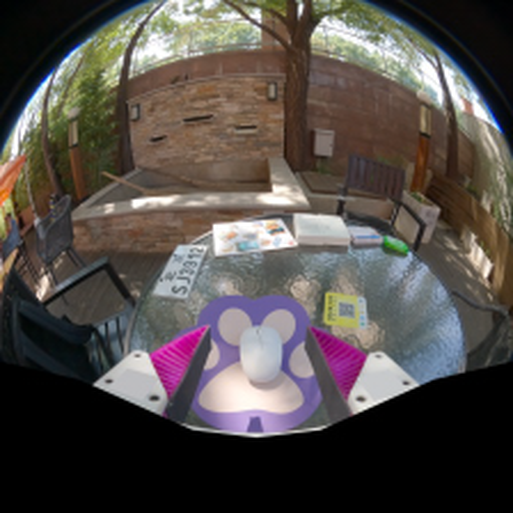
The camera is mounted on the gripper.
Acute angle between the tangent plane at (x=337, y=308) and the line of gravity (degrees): 90
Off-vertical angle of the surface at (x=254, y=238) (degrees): 89
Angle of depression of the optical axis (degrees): 39
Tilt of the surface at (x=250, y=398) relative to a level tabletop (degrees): 1
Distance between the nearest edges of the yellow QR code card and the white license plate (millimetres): 263
